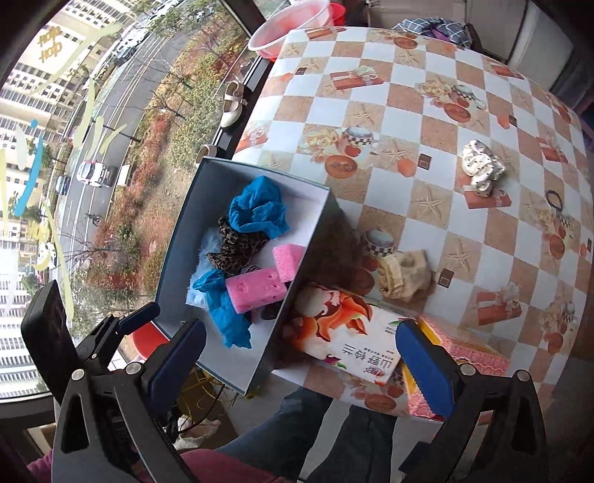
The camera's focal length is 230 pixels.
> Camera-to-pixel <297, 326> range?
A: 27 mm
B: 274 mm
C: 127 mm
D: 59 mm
B
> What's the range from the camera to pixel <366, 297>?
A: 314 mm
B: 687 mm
A
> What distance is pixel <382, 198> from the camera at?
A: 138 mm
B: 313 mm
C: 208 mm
B
